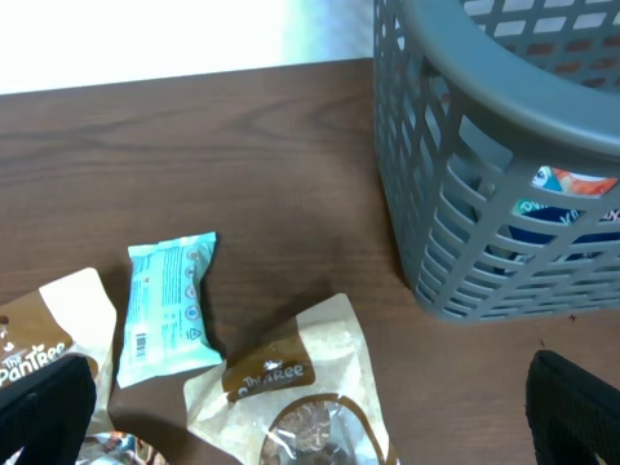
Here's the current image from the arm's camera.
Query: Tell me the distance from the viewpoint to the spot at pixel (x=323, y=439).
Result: Roughly 29.2 cm.
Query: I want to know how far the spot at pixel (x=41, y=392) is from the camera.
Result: Roughly 7.3 cm.
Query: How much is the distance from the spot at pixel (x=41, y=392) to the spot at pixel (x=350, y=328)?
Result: Roughly 25.8 cm.
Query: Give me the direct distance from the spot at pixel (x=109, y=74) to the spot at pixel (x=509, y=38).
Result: Roughly 47.3 cm.
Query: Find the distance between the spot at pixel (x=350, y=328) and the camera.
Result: Roughly 31.5 cm.
